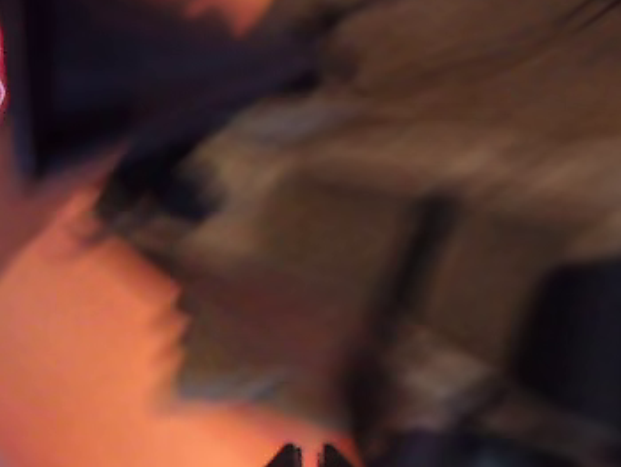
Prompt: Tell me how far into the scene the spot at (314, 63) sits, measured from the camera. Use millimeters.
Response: 251 mm

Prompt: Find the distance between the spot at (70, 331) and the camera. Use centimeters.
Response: 34.5 cm

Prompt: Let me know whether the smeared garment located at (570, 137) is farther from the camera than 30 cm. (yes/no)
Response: No

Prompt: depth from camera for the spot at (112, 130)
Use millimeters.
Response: 224 mm

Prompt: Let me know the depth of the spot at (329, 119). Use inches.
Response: 10.2 in

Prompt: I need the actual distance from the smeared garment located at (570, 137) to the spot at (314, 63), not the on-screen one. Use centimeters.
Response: 8.6 cm

